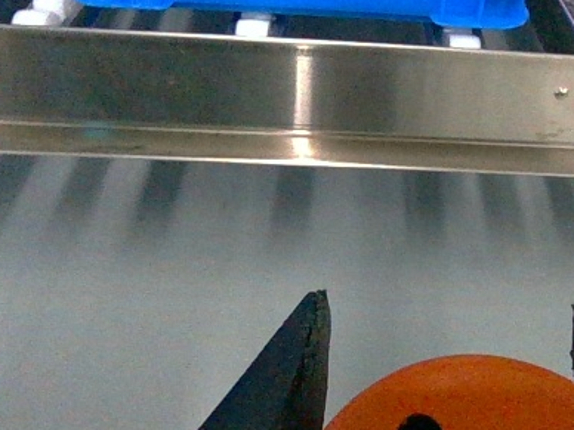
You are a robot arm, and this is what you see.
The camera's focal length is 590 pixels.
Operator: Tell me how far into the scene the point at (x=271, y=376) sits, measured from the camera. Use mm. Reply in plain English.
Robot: Along the camera's viewing axis, the point at (x=271, y=376) is 78 mm out.
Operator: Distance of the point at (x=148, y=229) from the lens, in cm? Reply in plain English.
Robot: The estimated depth of the point at (x=148, y=229) from the camera is 72.0 cm.
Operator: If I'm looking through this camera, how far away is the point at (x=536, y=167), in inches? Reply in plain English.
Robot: From where the picture was taken, the point at (x=536, y=167) is about 15.2 in away.
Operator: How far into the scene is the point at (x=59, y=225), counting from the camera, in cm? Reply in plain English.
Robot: The point at (x=59, y=225) is at a depth of 72.4 cm.
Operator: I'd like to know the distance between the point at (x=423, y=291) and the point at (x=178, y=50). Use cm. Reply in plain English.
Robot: The Euclidean distance from the point at (x=423, y=291) to the point at (x=178, y=50) measures 39.2 cm.
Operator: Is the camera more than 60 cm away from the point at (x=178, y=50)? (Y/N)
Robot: N
